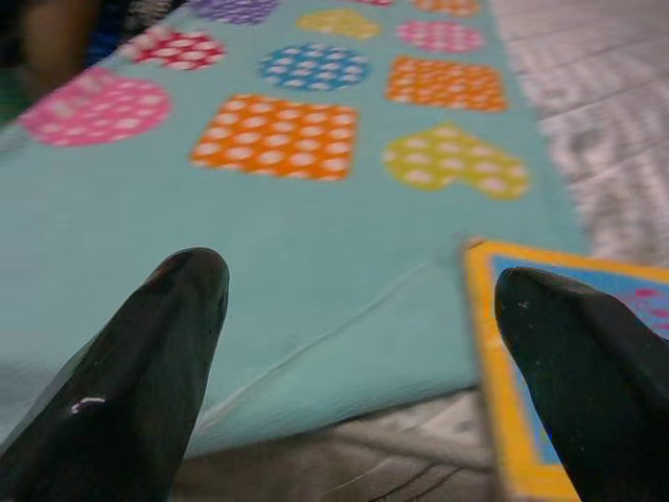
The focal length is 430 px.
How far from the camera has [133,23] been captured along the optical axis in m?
0.996

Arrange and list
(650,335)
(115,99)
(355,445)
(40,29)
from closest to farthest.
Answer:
(650,335), (355,445), (115,99), (40,29)

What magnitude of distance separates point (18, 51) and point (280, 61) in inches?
28.31

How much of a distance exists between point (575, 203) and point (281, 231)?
24.9cm

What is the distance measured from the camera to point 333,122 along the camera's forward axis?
16.44 inches

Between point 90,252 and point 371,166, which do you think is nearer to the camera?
point 90,252

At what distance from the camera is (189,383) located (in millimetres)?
77

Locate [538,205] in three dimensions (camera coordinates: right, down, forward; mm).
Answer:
(162, -38, 344)

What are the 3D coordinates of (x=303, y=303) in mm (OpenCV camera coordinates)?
(-21, 31, 251)

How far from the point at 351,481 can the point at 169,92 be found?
15.84 inches

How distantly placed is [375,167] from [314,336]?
183 millimetres

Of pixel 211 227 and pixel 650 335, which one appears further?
pixel 211 227

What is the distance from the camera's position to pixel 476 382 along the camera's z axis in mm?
220

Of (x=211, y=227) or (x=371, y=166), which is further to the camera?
(x=371, y=166)

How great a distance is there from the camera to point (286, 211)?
1.030 ft

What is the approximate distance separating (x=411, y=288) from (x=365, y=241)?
5.1 cm

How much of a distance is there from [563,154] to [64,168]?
17.55 inches

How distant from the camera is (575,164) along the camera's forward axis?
402mm

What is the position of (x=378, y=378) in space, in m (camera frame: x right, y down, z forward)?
(0.020, 0.064, 0.216)

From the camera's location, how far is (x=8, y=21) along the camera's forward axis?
0.846 m

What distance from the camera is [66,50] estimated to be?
861mm

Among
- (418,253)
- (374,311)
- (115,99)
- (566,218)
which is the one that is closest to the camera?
(374,311)

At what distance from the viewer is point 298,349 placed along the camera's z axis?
22.4cm
